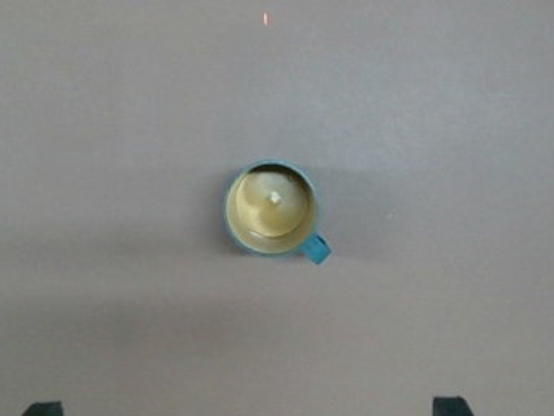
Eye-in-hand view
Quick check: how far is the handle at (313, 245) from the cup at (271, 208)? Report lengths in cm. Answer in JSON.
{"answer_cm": 5.6}
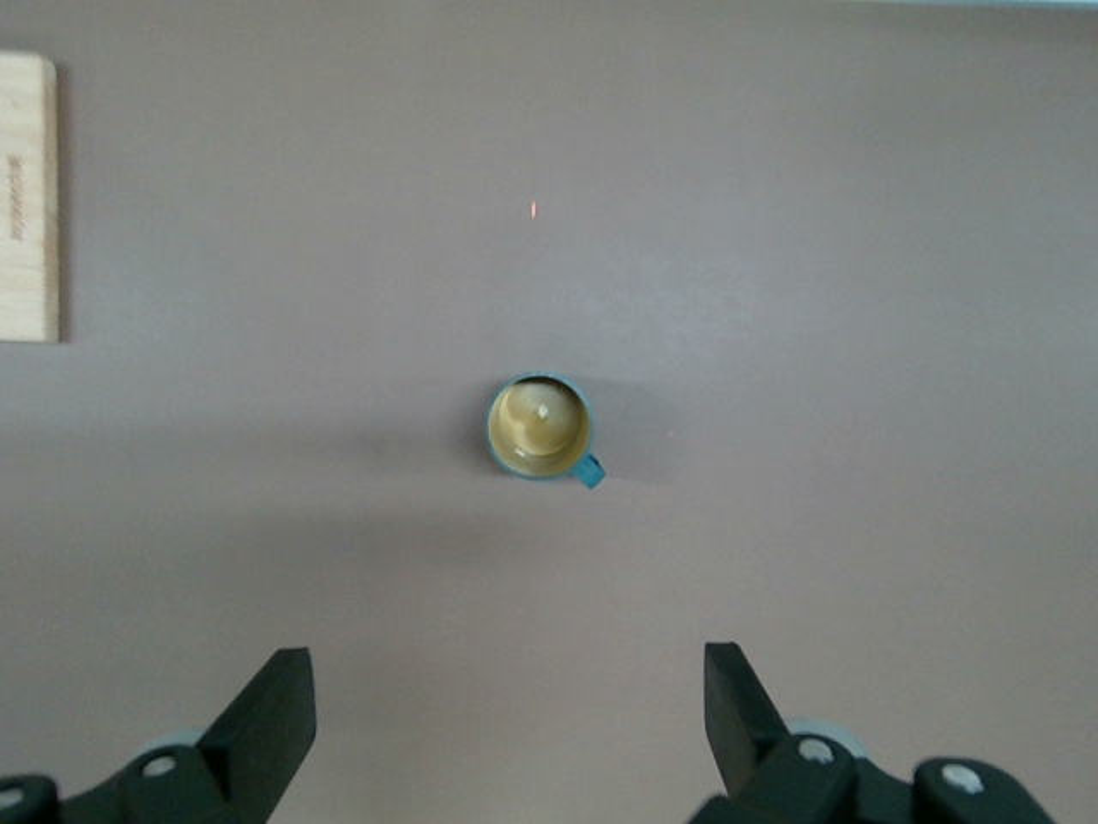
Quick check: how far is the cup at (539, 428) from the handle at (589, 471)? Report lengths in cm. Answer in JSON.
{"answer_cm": 5.9}
